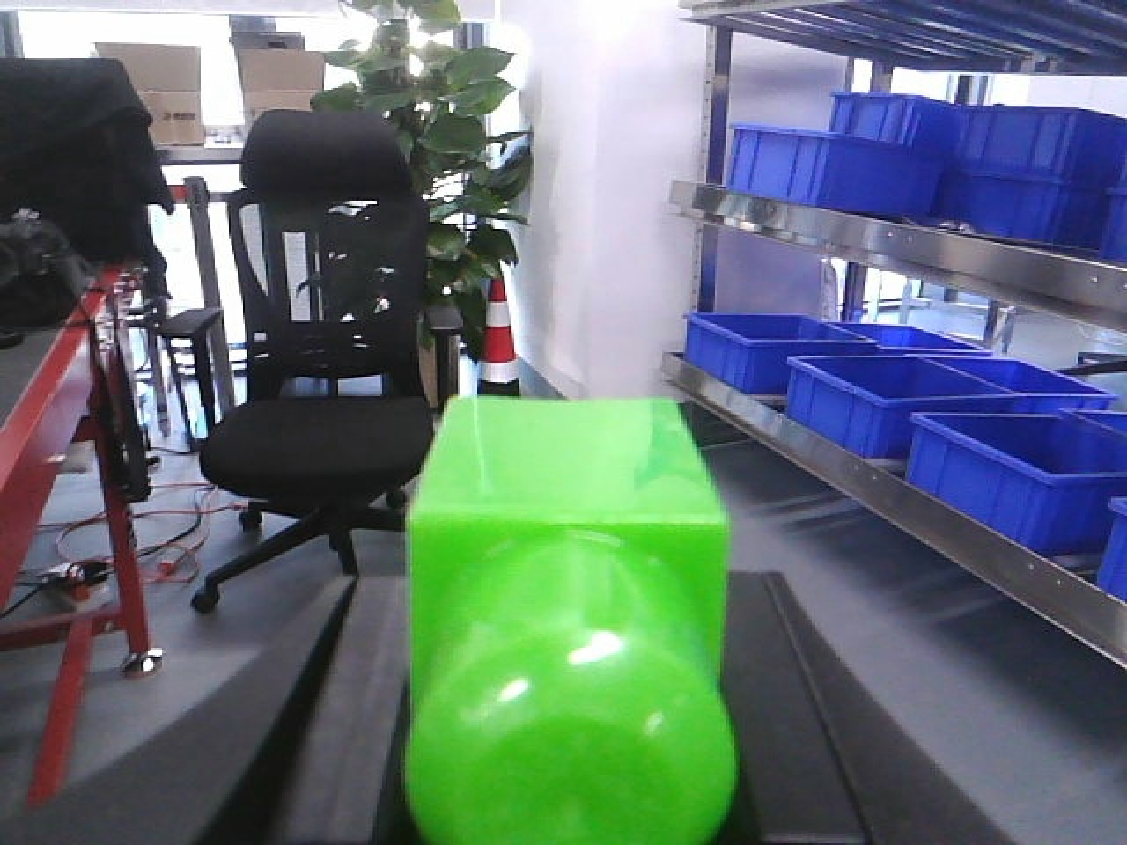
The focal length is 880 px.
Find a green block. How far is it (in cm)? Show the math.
Pixel: (564, 530)
Edge pixels: (411, 620), (724, 620)
Span in pixels = 724 - 411 = 313 px
Real span ≈ 3.0 cm
Depth = focal length · real span / span in pixels = 880 · 3.0 / 313 = 8.4 cm
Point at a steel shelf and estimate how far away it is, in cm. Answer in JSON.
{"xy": [881, 238], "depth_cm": 179.2}
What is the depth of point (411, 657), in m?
0.090
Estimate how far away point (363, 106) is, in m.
2.647
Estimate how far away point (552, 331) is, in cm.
290.3
